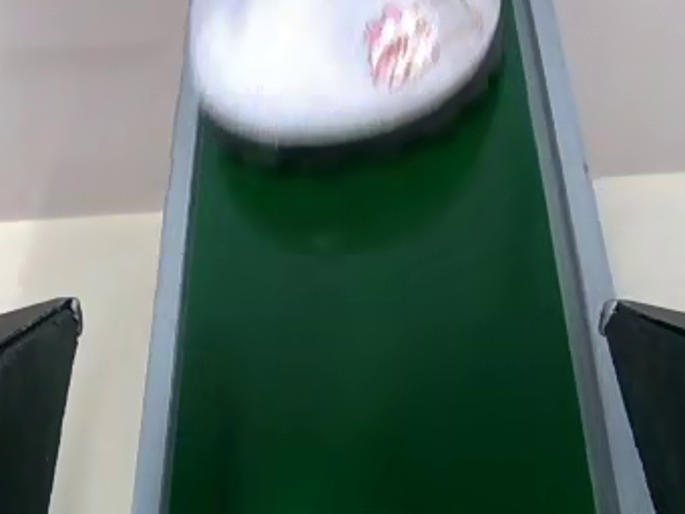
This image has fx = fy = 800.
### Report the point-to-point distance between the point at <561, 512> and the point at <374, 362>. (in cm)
About 4.2 cm apart.

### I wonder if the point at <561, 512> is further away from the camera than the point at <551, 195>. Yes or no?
No.

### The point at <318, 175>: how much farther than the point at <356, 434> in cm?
It's 3.3 cm deeper.

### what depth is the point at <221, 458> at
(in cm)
It's about 14.4 cm away.

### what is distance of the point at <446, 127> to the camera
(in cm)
Approximately 17.9 cm.

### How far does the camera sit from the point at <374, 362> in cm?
Roughly 15.2 cm.

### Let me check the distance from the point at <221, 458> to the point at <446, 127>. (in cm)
8.7 cm or so.

